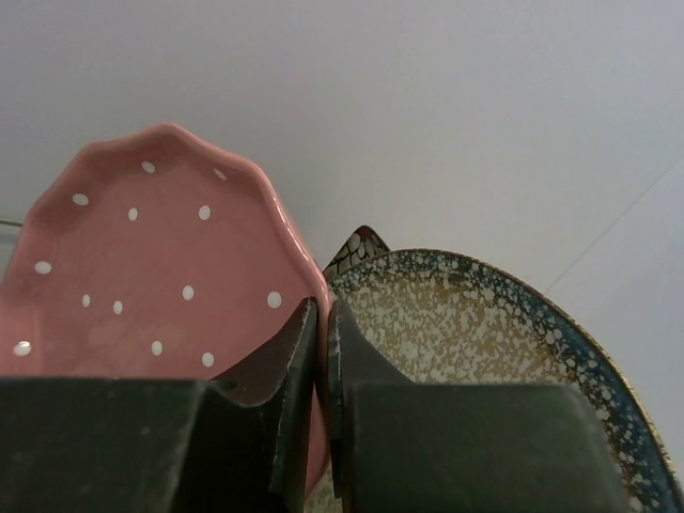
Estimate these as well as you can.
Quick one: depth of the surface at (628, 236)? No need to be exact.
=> 21 inches
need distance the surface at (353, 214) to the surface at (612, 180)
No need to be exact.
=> 13 inches
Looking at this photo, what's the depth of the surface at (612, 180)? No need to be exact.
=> 19 inches
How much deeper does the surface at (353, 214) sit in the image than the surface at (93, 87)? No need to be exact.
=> 5 inches
